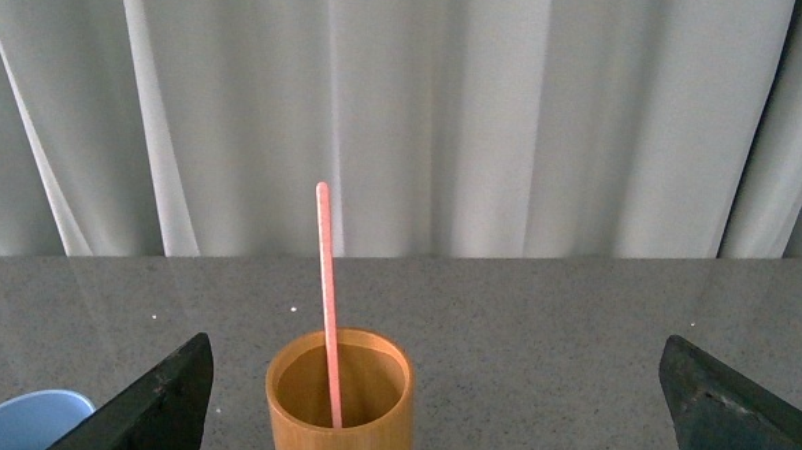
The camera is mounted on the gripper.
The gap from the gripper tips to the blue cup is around 33.1 centimetres.
